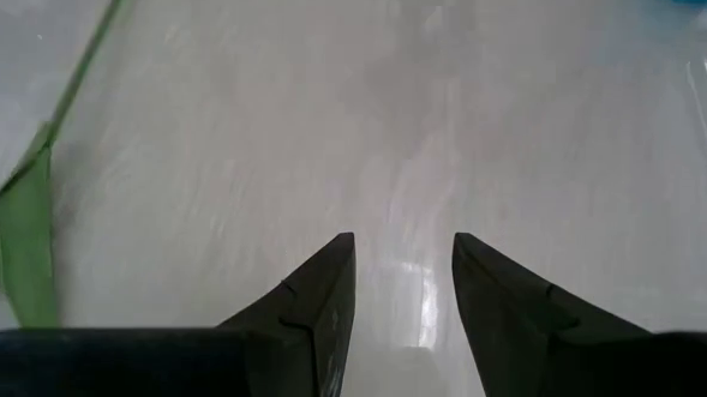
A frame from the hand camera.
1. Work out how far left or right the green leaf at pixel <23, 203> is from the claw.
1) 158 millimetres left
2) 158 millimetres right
1)
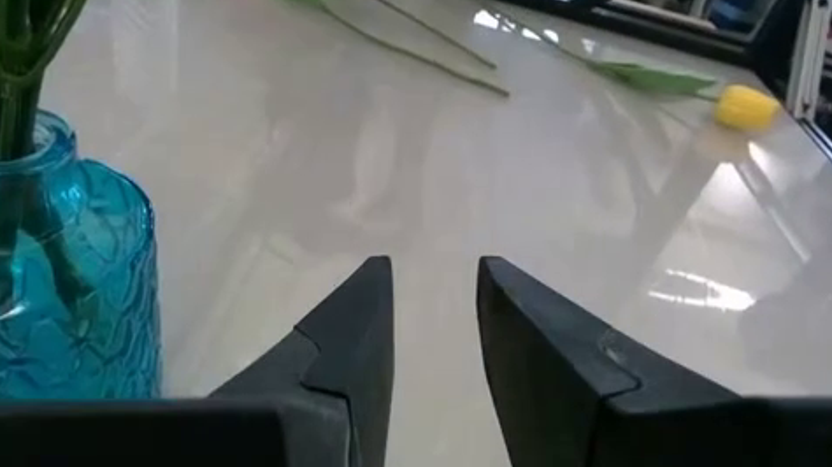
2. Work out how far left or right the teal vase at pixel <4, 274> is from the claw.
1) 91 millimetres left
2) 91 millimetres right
1)
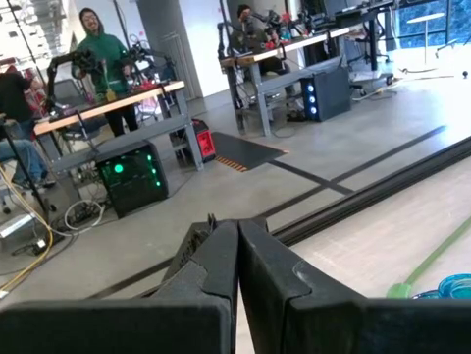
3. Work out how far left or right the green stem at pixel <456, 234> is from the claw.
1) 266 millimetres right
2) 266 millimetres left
1)
